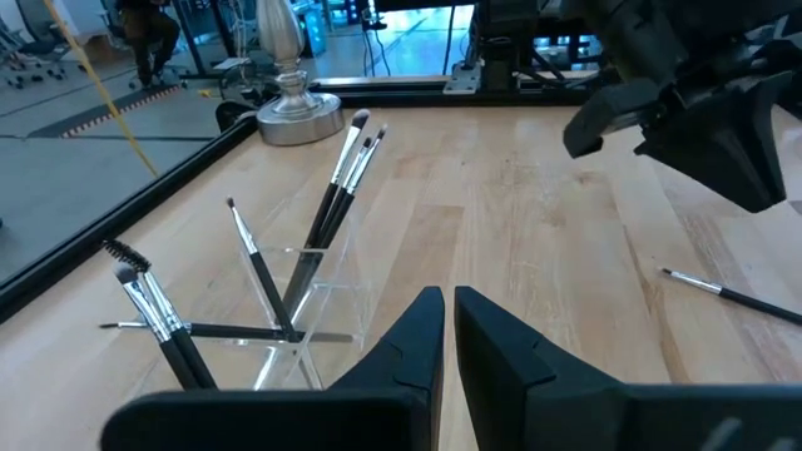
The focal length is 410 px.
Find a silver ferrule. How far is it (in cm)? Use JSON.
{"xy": [134, 290], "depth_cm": 17.8}
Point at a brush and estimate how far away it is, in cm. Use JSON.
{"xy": [739, 298], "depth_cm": 28.6}
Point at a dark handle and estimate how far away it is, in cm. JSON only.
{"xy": [778, 312], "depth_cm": 27.3}
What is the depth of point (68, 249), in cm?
40.5
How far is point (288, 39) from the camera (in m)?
0.550
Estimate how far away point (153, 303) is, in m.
0.181
